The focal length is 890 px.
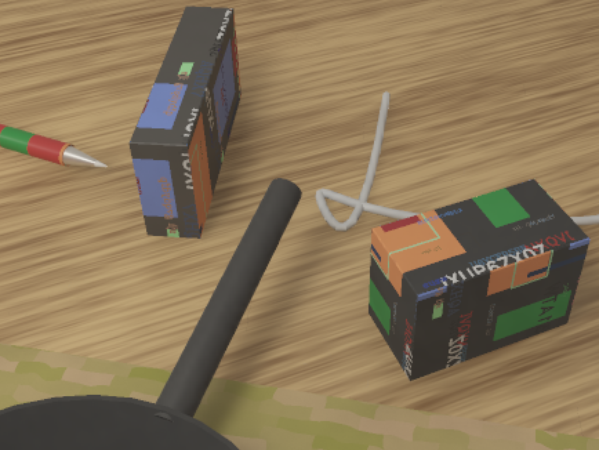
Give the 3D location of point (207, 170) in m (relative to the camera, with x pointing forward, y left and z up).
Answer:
(0.651, 0.067, 0.040)

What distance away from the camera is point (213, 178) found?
672 millimetres

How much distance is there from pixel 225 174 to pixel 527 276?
0.878 feet

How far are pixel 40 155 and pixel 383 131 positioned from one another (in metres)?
0.271

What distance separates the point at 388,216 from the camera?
0.650 metres

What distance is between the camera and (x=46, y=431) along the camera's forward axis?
0.490m

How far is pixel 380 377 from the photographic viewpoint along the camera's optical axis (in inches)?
21.60

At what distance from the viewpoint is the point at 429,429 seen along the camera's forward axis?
51.9cm

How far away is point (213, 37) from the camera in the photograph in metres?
0.678

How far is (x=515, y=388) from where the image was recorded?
539mm

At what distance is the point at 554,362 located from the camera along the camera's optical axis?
553mm

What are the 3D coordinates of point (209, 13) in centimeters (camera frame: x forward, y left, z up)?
(70.5, 7.2, 16.8)

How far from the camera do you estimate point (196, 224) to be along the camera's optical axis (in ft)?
2.072

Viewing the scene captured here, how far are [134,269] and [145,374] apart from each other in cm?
9.3

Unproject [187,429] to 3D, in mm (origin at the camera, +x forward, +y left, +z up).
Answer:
(477, 60, -109)
